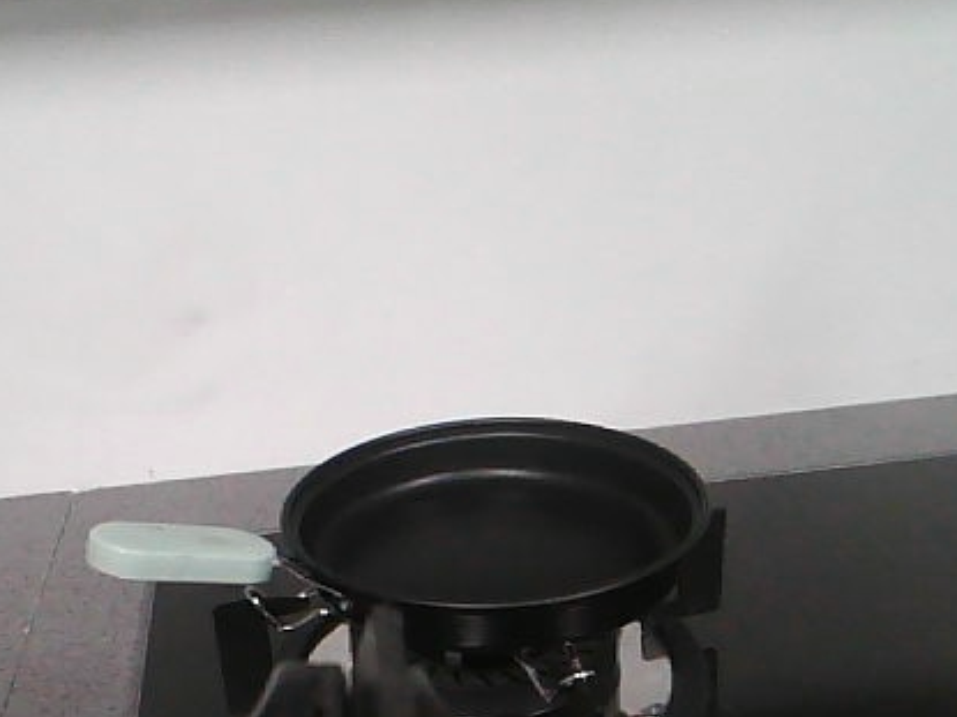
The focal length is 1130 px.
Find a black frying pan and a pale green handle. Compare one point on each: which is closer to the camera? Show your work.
Black frying pan: at (510, 533), depth ~ 47.3 cm
Pale green handle: at (141, 552), depth ~ 35.7 cm
Depths: 35.7 < 47.3
Closer to the camera: pale green handle
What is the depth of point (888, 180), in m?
0.685
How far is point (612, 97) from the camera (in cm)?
64.7
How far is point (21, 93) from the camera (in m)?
0.615
